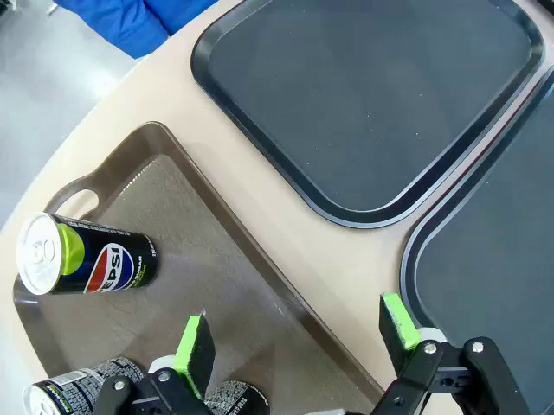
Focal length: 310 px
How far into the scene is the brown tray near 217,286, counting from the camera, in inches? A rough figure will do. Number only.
10
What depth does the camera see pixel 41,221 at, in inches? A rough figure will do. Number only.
6
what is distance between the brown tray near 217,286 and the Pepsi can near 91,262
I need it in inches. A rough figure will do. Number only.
4
